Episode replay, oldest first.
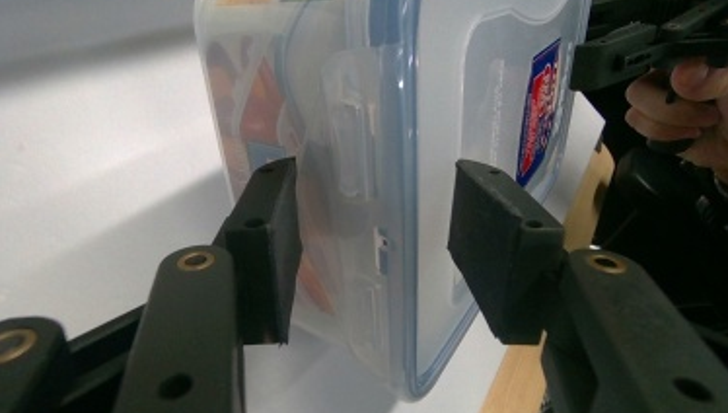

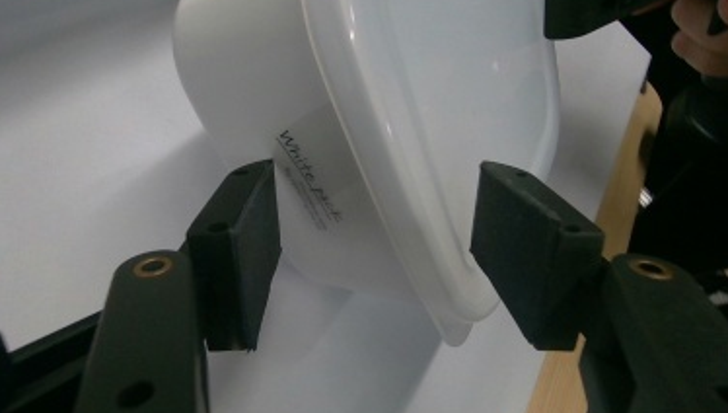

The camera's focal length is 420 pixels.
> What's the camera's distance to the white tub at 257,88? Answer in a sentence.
The camera sees the white tub at 257,88 at a depth of 0.100m.
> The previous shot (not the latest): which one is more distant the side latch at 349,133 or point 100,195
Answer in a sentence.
Comparing how far the side latch at 349,133 and point 100,195 are from the camera, the farther is point 100,195.
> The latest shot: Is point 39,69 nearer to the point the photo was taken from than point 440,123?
nope
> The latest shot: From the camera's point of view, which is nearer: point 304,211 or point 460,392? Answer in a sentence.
Of the two, point 304,211 and point 460,392, the one nearest the camera is point 304,211.
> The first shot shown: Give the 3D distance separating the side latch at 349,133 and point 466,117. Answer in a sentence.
The straight-line distance between the side latch at 349,133 and point 466,117 is 0.052m.
